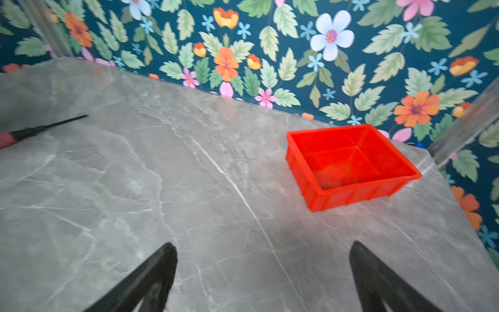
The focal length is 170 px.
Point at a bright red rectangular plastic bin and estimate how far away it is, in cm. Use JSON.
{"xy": [347, 166], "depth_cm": 36.0}
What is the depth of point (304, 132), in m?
0.33
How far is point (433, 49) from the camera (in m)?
0.34
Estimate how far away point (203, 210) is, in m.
0.27
